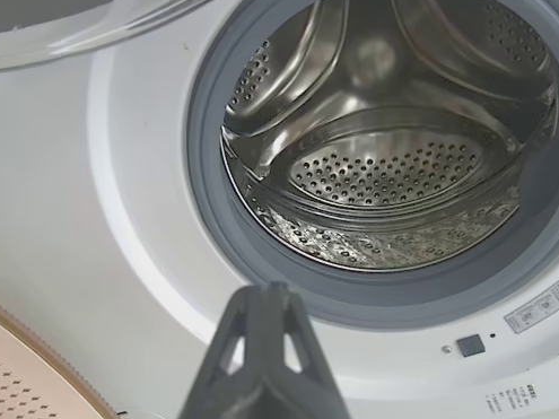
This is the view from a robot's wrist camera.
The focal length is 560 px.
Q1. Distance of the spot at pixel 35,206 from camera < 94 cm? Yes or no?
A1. yes

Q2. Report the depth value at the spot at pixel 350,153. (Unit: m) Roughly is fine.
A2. 0.87 m

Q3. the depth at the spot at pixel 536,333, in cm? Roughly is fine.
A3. 52 cm

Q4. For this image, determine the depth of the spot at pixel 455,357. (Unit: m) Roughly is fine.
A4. 0.55 m

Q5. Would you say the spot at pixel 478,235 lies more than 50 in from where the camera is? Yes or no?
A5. no

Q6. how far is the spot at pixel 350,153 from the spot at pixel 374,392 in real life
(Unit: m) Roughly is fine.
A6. 0.42 m

